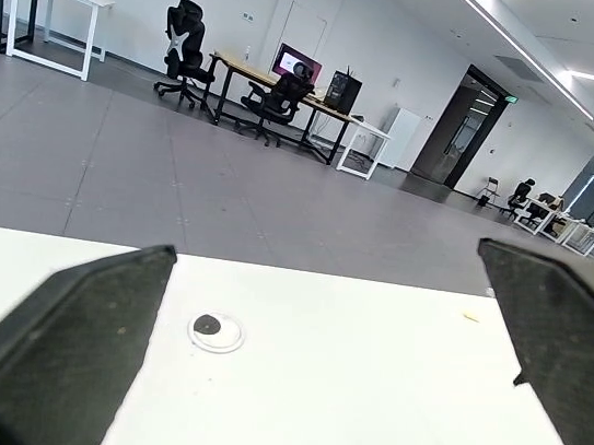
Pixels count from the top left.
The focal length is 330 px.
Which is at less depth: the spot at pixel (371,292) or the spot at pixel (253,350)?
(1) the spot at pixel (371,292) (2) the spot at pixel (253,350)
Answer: 2
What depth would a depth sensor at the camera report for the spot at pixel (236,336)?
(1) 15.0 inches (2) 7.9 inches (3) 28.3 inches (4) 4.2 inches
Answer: 1
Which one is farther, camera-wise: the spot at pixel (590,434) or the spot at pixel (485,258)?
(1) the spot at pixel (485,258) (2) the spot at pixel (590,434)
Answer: 1
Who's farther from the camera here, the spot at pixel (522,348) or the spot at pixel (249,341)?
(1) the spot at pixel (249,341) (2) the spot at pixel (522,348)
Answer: 1
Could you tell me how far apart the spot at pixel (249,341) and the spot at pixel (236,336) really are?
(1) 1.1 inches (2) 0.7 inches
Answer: 2
